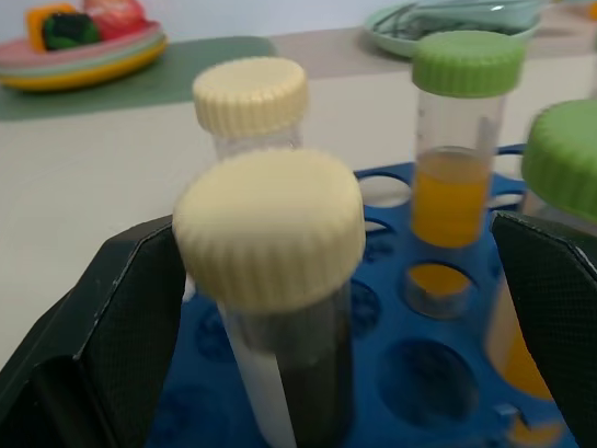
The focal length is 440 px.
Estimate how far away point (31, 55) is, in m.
0.48
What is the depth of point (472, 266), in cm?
15.8
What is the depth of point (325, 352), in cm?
8.9
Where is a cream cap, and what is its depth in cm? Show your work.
Pixel: (267, 228)
Opposite edges: (176, 240), (363, 222)
Apparent size = √((363 − 176)² + (240 − 222)²) = 188 px
Actual size ≈ 3.2 cm
Distance = focal length × actual size ÷ apparent size = 440 × 3.2 ÷ 188 = 7.5 cm
